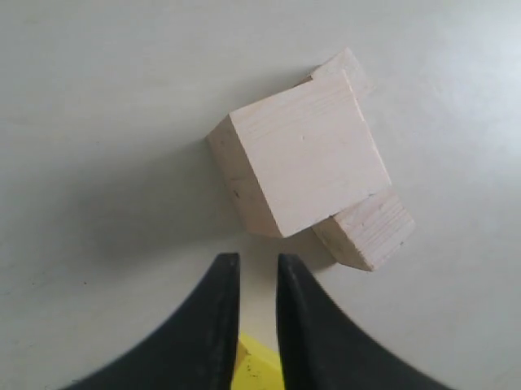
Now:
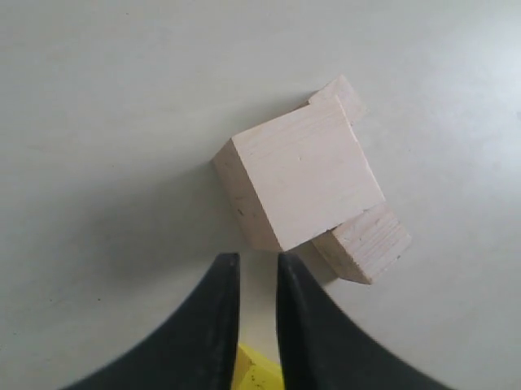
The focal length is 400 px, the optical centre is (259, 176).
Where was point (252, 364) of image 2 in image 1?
[248, 354]
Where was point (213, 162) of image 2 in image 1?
[208, 141]
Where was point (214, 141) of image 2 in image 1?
[209, 118]
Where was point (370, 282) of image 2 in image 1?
[372, 269]
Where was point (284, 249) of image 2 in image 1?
[284, 235]
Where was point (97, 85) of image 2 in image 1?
[82, 54]
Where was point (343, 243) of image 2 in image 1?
[344, 228]
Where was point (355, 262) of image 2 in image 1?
[357, 248]
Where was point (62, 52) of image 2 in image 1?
[43, 16]
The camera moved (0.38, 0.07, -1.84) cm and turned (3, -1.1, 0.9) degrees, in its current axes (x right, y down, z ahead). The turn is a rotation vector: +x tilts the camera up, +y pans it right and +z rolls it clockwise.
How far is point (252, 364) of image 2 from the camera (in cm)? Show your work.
Match in image 1: (248, 354)
Lens distortion: small
Without the rotation = (248, 354) rotated by (-3, 1.1, -0.9) degrees = (259, 380)
Shift in y = 380 − 364 = 16 px
Pixels from centre = 380 − 176 = 204 px
Depth = (focal length × move down − pixels from centre × move ahead) / shift = (400 × 0.07 − 204 × (-1.84)) / 16 = (28 − (-375.36)) / 16 = 403.36 / 16 = 25.2 cm
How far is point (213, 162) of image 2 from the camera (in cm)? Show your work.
Match in image 1: (208, 141)
Lens distortion: small
Without the rotation = (208, 141) rotated by (-3, 1.1, -0.9) degrees = (216, 163)
Shift in x = 216 − 213 = 3 px, too small to triangulate
Estimated depth ≈ 30.9 cm
